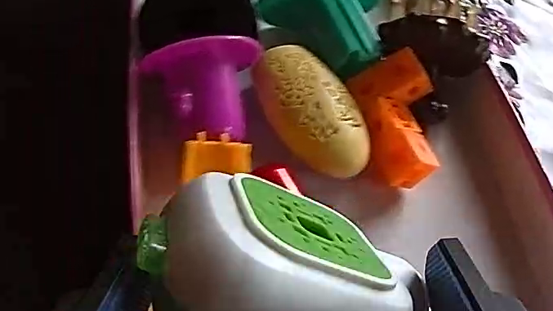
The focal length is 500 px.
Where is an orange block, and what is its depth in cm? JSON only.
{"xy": [396, 111], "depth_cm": 23.8}
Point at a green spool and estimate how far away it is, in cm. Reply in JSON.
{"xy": [327, 13], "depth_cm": 25.7}
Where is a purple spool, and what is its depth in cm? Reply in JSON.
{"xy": [200, 82], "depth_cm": 20.9}
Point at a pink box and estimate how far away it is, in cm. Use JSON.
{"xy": [547, 193], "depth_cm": 22.2}
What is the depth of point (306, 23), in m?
0.267
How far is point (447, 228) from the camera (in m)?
0.230
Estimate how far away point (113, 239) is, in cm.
19.8
